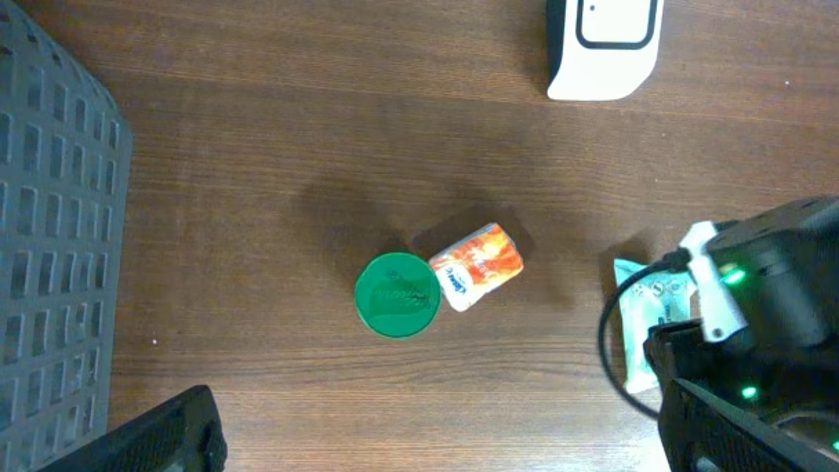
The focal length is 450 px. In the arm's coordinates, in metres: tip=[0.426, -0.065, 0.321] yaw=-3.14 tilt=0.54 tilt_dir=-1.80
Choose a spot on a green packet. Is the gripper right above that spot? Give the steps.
Green packet: at (654, 302)
Where the gripper would land: (397, 315)
Gap right in the image ≈ 0.238 m
Gap up in the image ≈ 0.008 m
Image right, in the arm's axes = (cos(yaw), sin(yaw)) = (cos(-3.14), sin(-3.14)) = (-1.000, -0.002)
Image up, in the arm's axes = (-sin(yaw), cos(yaw)) = (0.002, -1.000)
Move = gap right · image right + gap up · image up = 0.238 · (-1.000, -0.002) + 0.008 · (0.002, -1.000) = (-0.238, -0.008) m
Goal = tip + move = (0.426, -0.065) + (-0.238, -0.008) = (0.188, -0.073) m
Distance to move = √((-0.238)² + (-0.008)²) = 0.238 m
Lined up (within 0.02 m)? 0.238 ≥ 0.02, so no
